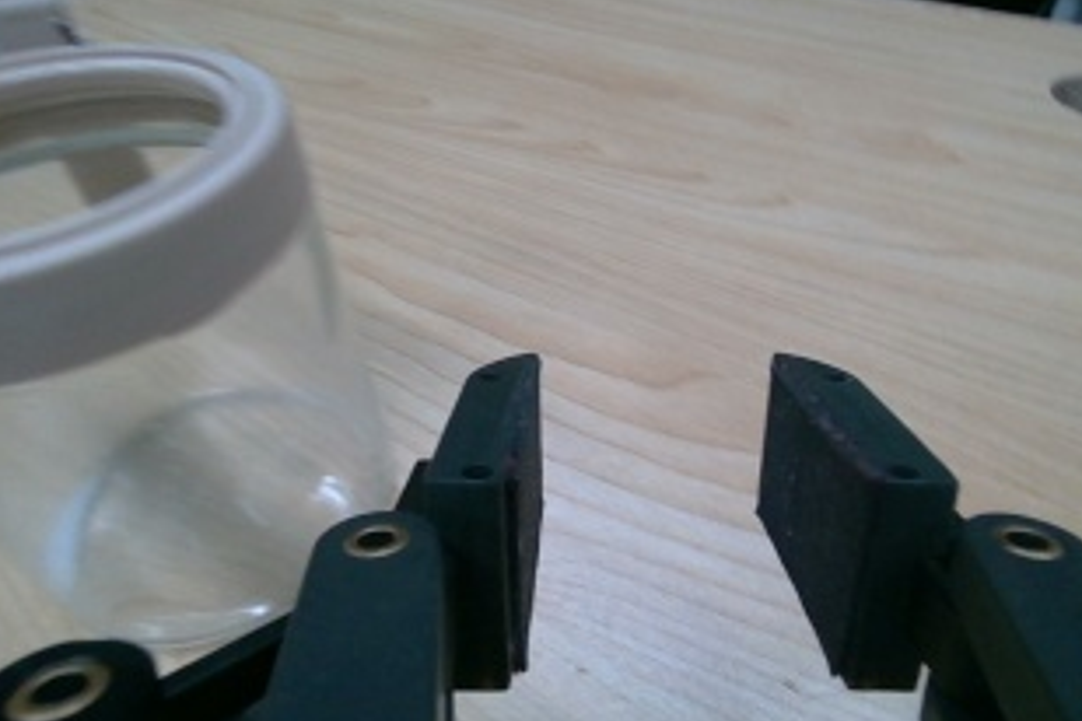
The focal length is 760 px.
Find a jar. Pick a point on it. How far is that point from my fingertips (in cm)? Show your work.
Where the fingertips would meet: pixel (650, 436), depth ≈ 11.2 cm
Jar: pixel (99, 330), depth ≈ 10.1 cm
Forward = object depth - fingertip depth = 10.1 - 11.2 = -1.1 cm
Right of the fingertips ≈ -7.4 cm
Down from the fingertips ≈ -1.5 cm
Distance = sqrt(forward^2 + right^2 + down^2) = sqrt((-1.1)^2 + (-7.4)^2 + (-1.5)^2) = 7.6 cm
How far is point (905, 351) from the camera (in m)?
0.214
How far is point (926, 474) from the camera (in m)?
0.075
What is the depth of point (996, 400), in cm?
19.9
